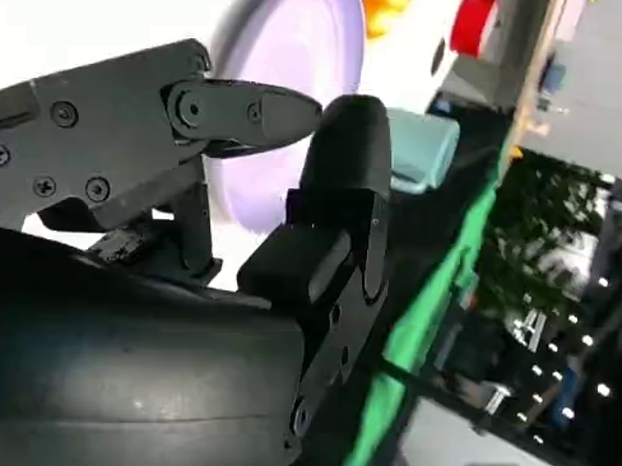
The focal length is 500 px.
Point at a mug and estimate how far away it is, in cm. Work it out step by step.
Pixel: (419, 152)
Edges: (423, 115), (423, 191)
Span in the image = 191 - 115 = 76 px
Real span ≈ 8.9 cm
Distance = focal length × real span / span in the image = 500 × 8.9 / 76 = 58.6 cm
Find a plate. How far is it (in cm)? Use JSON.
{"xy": [293, 69], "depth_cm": 38.4}
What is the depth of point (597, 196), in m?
4.248
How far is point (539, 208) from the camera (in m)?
4.071
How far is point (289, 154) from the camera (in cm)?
41.3
